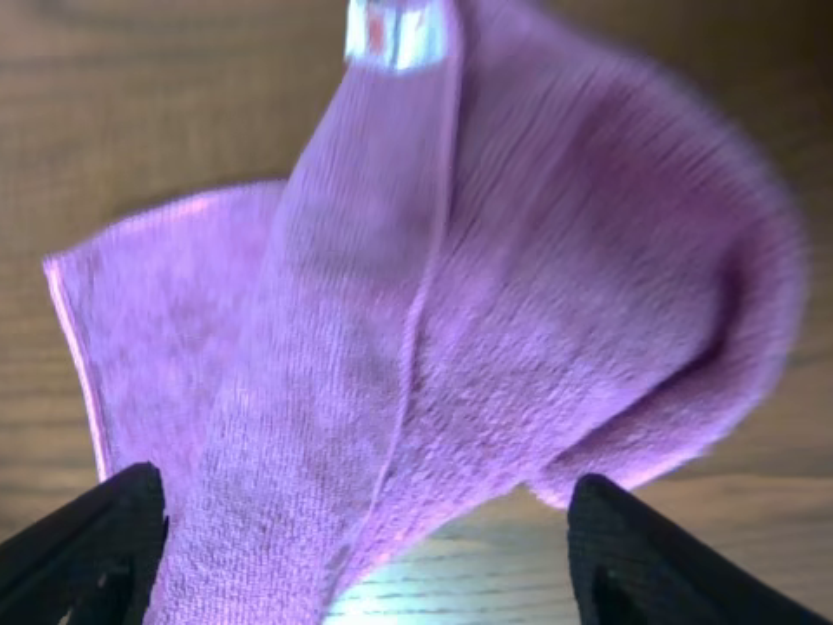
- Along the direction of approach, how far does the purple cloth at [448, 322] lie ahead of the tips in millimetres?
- 107 mm
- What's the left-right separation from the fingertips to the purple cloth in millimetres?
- 29 mm right
